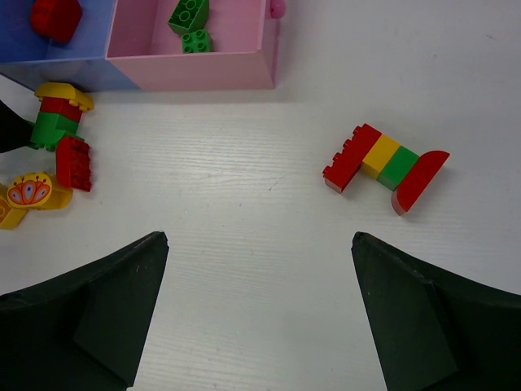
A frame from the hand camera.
Input: To reach the loose red brick seen at (74, 163), which way would the pink tray seen at (204, 68) need to slide across the image, right or left?
Output: left
Input: On screen, must the loose red brick seen at (74, 163) move down or up to reach the pink tray seen at (204, 68)?
Output: up
